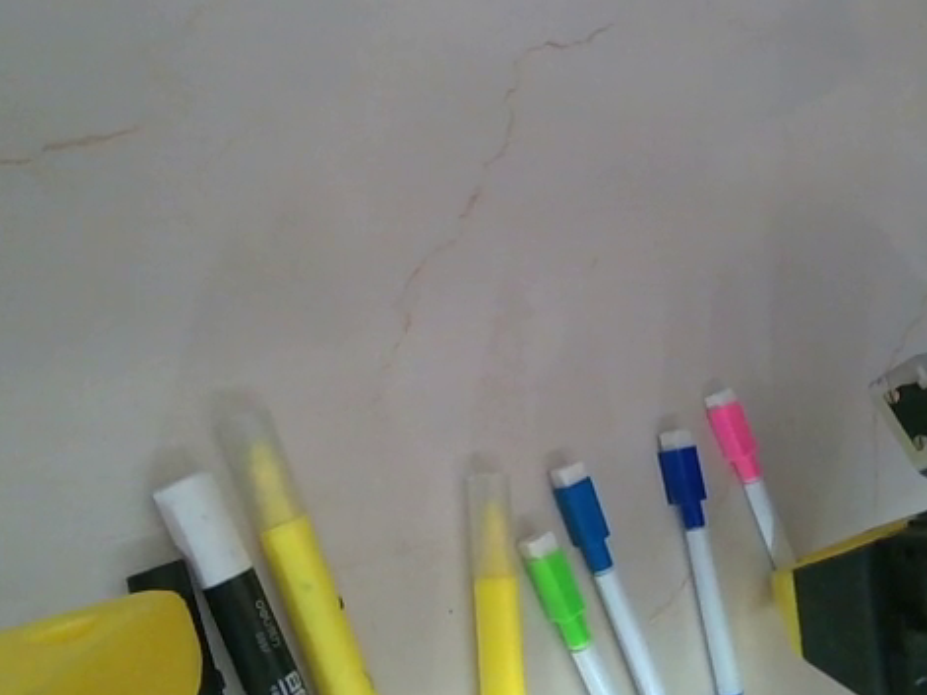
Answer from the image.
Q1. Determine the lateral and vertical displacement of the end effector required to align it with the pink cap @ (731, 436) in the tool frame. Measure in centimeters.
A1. Right by 7.5 cm; down by 11.6 cm

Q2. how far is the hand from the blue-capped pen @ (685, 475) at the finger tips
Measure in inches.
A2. 9.2 in

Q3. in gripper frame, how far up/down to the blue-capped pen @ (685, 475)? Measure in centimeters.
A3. Down by 11.7 cm

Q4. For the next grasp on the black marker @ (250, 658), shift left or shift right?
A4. Left

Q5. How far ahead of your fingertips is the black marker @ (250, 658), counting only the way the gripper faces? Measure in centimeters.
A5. 8.4 cm

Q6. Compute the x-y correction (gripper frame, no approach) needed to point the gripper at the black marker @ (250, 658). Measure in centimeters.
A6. Left by 8.6 cm; down by 9.9 cm

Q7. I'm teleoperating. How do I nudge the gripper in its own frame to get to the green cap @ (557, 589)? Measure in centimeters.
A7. Left by 0.2 cm; down by 12.5 cm; forward by 13.9 cm

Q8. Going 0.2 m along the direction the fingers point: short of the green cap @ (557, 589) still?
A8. No

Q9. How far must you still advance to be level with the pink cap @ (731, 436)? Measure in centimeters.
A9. 22.5 cm

